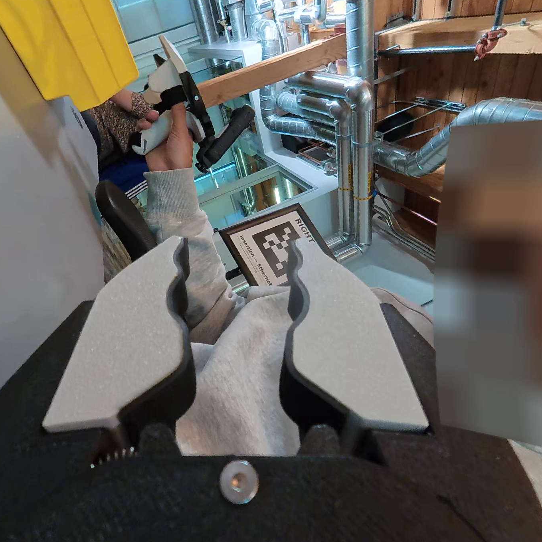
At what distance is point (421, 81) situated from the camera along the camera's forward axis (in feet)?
10.278

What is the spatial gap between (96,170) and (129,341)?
0.450 metres

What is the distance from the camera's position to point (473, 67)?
266.5 cm

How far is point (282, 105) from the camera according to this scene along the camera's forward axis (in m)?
3.924

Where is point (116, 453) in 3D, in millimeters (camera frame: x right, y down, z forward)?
(-31, 37, 63)

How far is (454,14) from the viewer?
102.97 inches

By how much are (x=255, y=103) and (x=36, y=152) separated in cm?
449.2

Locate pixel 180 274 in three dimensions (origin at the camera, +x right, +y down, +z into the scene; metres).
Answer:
(-0.030, 0.001, 0.101)

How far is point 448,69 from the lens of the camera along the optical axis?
2849 millimetres

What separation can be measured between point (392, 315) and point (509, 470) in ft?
0.127

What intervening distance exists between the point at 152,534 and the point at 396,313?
73mm

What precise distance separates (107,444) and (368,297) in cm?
7.4

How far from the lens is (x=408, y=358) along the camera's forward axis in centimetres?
7.8

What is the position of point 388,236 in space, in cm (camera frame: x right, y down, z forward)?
(128.0, -39.4, 368.4)

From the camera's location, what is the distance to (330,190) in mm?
3503

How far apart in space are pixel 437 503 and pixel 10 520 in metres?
0.065

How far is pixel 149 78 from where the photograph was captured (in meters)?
0.429

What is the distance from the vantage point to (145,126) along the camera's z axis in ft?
1.484
